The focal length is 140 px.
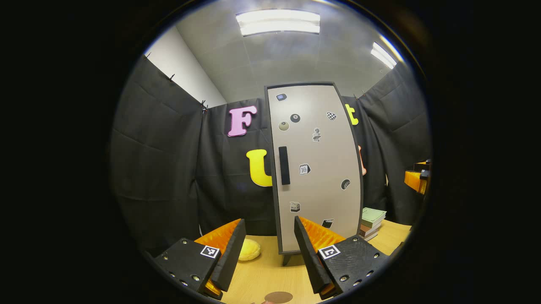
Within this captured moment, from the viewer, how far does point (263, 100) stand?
1.233m

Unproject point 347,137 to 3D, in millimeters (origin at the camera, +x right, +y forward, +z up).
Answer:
(335, 509, 79)

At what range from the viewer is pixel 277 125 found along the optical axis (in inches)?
21.81

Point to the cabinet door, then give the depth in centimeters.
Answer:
(317, 169), 48.8 centimeters

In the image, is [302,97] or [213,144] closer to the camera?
[302,97]

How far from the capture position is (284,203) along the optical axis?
0.465 metres

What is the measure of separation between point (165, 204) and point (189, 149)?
610 millimetres

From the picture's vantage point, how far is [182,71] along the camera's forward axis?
4.542 ft

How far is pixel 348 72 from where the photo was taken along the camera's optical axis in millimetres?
1920

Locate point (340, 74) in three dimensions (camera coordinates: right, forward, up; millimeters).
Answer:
(1480, 2025, 1885)

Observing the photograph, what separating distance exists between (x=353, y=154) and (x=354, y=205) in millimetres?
241

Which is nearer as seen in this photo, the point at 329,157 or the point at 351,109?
the point at 329,157

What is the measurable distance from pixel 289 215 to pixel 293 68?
2749mm

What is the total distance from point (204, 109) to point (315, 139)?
138.0cm

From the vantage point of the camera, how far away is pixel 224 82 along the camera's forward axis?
248.0cm

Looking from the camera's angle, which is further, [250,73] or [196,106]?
[250,73]

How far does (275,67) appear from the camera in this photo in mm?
2101

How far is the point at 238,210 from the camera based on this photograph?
90.5 cm

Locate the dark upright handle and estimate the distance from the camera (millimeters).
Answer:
(284,165), 493 millimeters

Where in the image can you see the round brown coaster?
(278,297)
